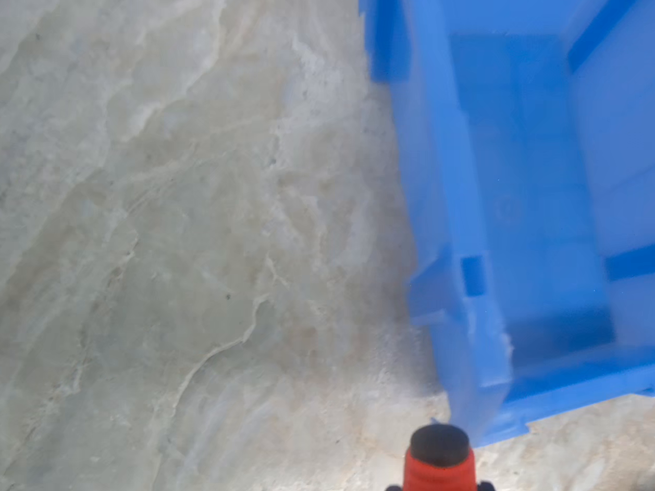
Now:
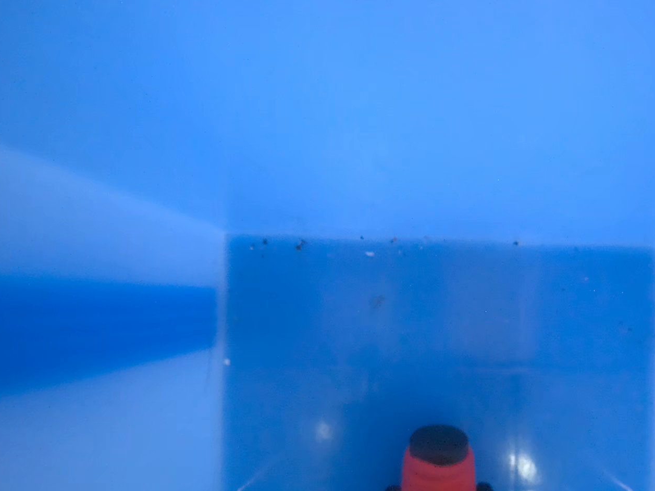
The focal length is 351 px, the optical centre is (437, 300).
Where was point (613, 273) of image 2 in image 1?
[551, 41]
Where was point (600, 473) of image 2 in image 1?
[564, 127]
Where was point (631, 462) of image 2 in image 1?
[575, 122]
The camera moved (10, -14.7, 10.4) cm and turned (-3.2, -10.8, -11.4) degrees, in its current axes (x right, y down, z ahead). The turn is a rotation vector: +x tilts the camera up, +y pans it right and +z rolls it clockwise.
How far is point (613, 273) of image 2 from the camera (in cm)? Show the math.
Match in image 1: (551, 41)
Lens distortion: small, but non-square pixels can throw off triangulation
Estimated depth ≈ 10.5 cm
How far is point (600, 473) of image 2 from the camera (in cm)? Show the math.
Match in image 1: (564, 127)
Lens distortion: small, but non-square pixels can throw off triangulation
Estimated depth ≈ 10.6 cm
